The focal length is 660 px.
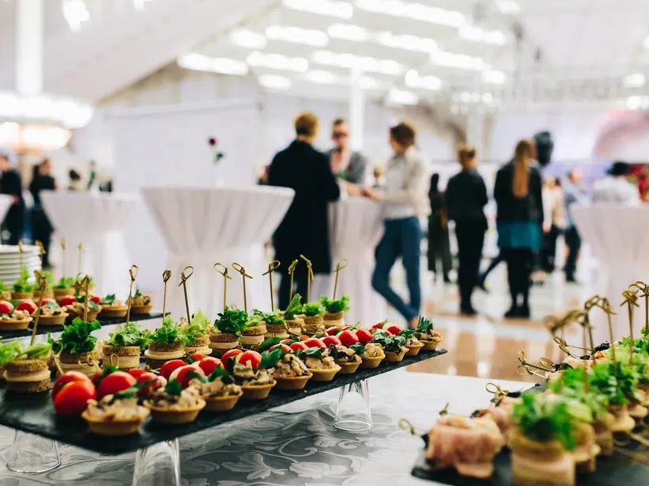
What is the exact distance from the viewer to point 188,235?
323 centimetres

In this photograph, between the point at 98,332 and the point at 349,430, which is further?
the point at 98,332

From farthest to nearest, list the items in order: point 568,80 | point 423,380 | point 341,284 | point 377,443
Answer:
point 568,80 → point 341,284 → point 423,380 → point 377,443

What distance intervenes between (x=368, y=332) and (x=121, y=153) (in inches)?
185

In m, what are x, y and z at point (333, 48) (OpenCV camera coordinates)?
(0.20, -4.04, 13.78)

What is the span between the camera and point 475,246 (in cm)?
547

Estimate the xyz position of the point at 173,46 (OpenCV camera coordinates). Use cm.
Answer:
(-274, -357, 1209)

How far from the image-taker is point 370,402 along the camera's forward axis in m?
2.67

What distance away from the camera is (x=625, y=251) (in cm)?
351

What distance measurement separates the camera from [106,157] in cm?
1446

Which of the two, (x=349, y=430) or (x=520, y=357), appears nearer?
(x=520, y=357)

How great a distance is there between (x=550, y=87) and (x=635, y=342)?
1202cm

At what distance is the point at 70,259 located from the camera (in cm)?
503

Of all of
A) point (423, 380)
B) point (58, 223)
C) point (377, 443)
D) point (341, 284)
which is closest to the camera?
point (377, 443)

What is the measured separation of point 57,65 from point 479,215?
923 centimetres

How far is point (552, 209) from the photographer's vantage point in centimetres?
873

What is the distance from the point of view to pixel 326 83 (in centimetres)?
1606

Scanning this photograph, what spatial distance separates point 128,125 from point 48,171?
218cm

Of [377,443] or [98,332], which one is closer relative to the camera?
[377,443]

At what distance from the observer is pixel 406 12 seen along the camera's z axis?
12.6m

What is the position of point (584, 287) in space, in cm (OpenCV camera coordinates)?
(295, 51, 753)

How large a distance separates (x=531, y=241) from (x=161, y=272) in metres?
3.16

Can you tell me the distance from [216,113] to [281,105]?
443 inches
